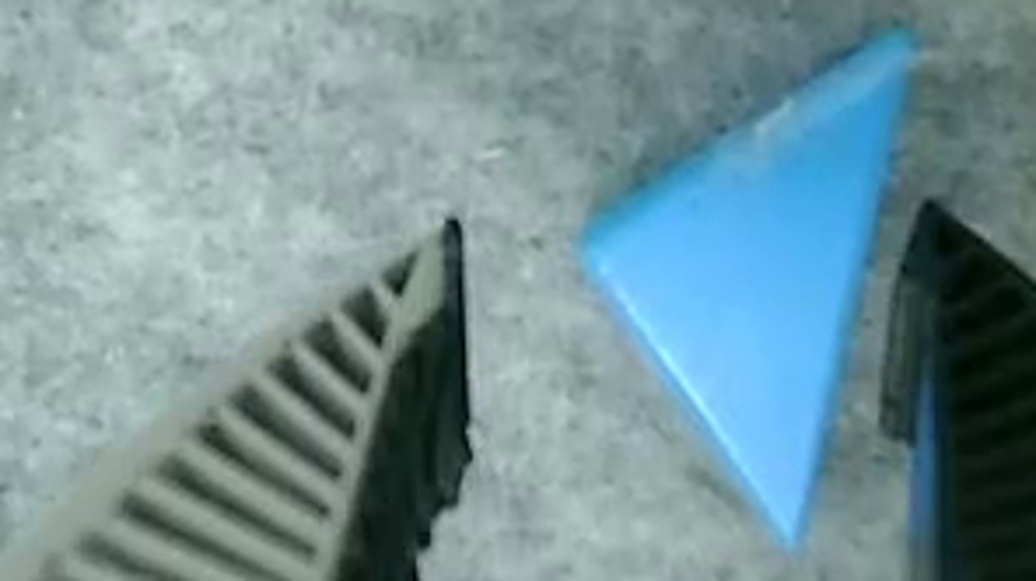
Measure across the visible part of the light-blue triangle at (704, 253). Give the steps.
Actual span: about 2.4 cm
Edges: (593, 226), (858, 291)
Span in pixels = sqrt((858 - 593)^2 + (291 - 226)^2) = 273 px
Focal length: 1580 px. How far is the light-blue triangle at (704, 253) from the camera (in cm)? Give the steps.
Distance = focal length * actual span / span in pixels = 1580 * 2.4 / 273 = 13.9 cm
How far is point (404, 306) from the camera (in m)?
0.116
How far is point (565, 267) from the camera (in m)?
0.146
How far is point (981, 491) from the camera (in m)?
0.098
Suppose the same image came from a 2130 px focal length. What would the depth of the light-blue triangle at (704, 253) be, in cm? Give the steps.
Distance = focal length * actual span / span in pixels = 2130 * 2.4 / 273 = 18.7 cm
